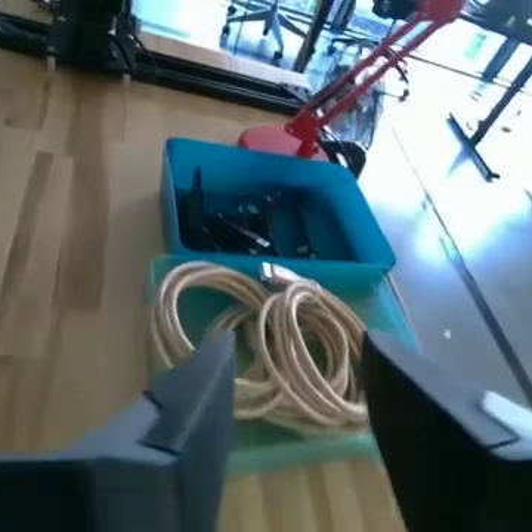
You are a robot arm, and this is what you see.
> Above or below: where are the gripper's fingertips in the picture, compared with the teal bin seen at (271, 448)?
above
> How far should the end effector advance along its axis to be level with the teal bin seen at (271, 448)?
9.1 in
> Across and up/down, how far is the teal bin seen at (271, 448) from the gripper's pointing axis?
left by 0.1 in, down by 9.2 in
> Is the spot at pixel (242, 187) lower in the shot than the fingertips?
no
